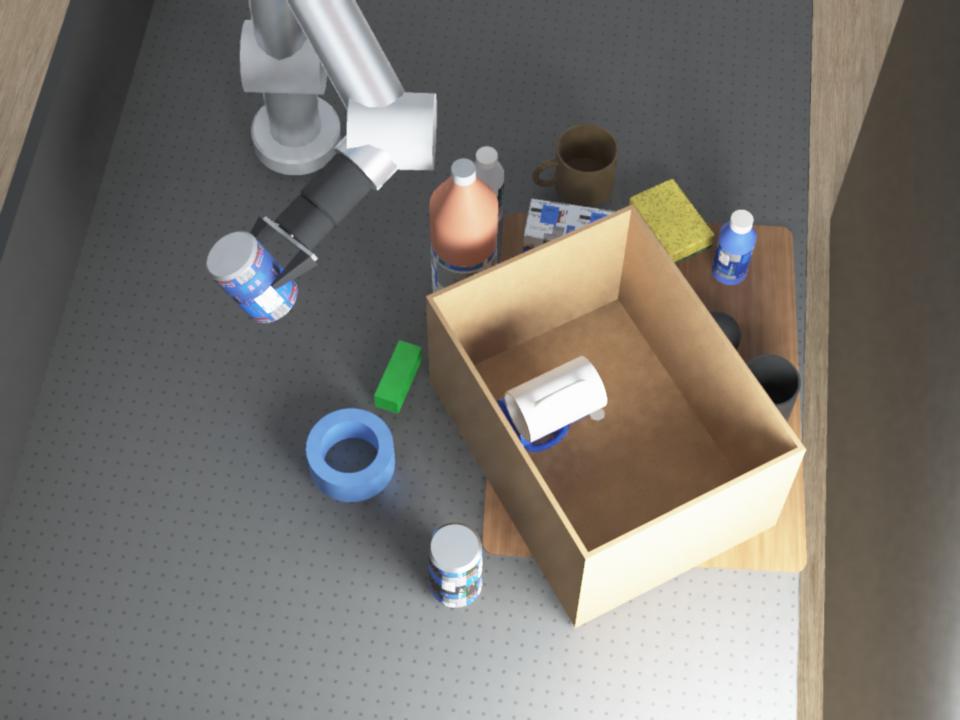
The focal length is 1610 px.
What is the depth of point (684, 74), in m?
2.47
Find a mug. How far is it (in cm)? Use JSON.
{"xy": [555, 398], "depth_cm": 196.1}
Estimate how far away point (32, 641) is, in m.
2.01
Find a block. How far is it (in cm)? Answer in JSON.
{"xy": [398, 376], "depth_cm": 217.0}
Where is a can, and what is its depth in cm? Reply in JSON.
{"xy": [455, 564], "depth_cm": 193.7}
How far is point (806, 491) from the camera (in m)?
2.80
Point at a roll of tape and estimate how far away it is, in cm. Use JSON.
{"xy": [341, 430], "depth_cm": 213.3}
